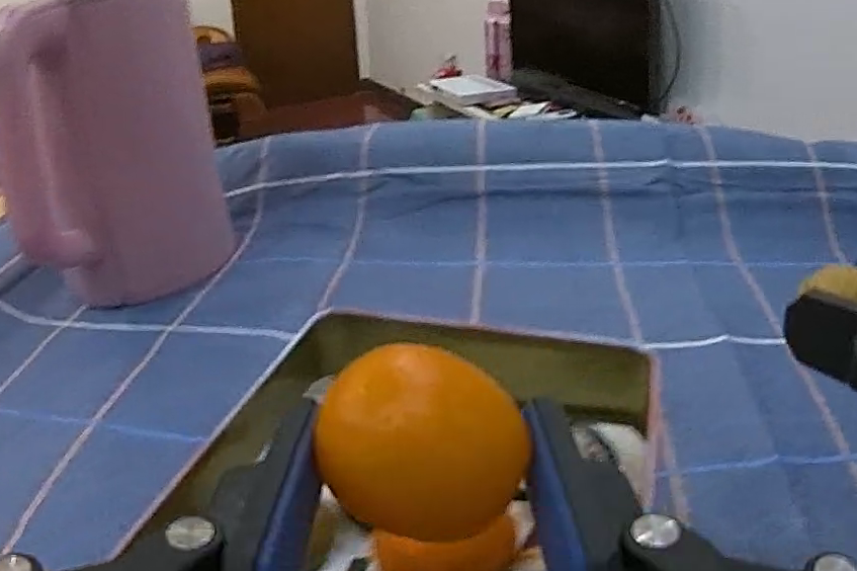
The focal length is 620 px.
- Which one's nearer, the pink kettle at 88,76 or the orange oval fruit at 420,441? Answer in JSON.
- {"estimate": "orange oval fruit"}
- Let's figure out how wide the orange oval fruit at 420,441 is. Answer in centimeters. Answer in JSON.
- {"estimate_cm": 3.7}
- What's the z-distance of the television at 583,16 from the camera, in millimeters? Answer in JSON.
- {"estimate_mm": 1736}
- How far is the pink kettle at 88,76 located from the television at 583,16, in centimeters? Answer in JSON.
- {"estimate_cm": 169.5}
